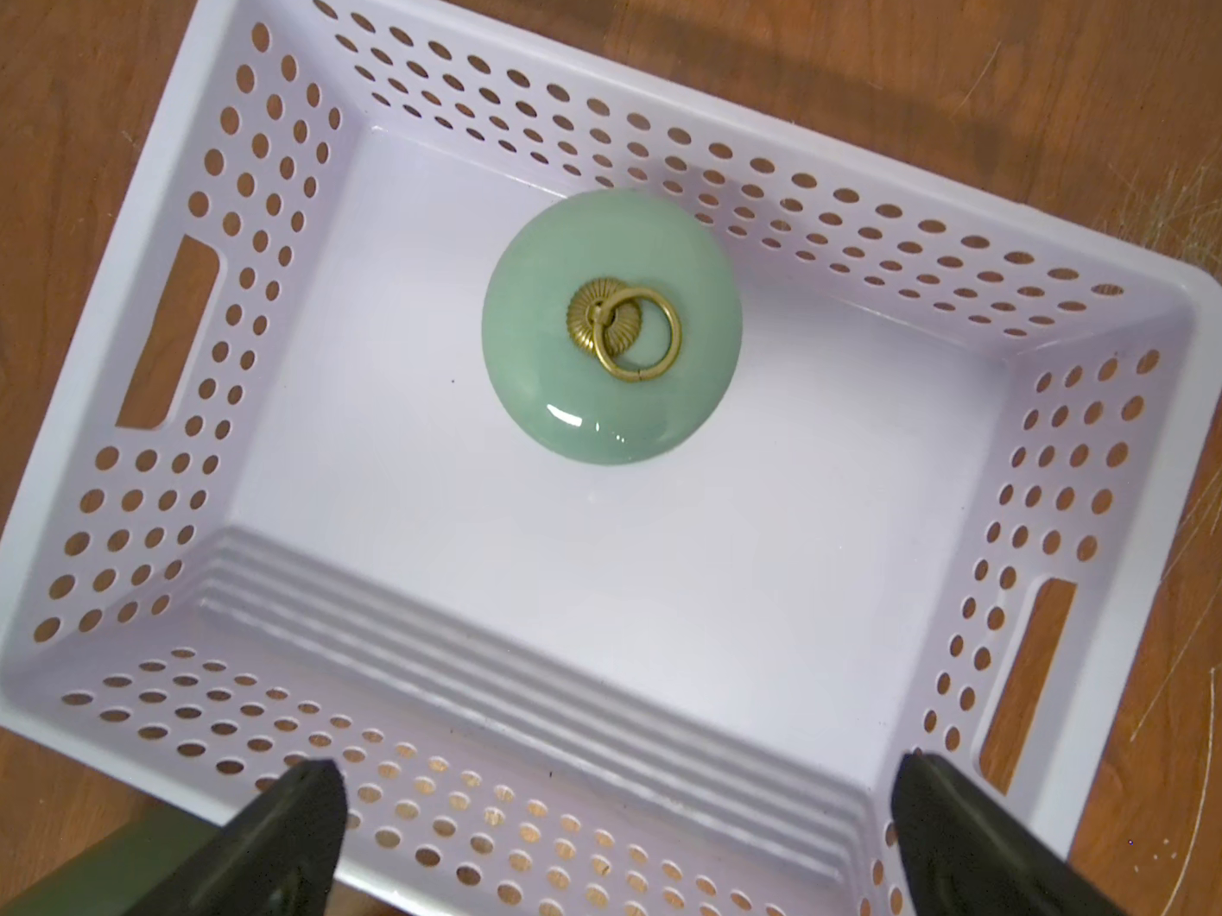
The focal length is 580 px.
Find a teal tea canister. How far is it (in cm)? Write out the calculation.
Pixel: (611, 268)
Endpoints: (482, 327), (741, 327)
Apparent size = 741 - 482 = 259 px
Physical size ≈ 7.7 cm
Distance from the camera = focal length · physical size / apparent size = 580 · 7.7 / 259 = 17.2 cm
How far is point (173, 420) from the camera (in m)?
0.22
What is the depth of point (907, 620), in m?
0.25
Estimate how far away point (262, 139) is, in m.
0.22
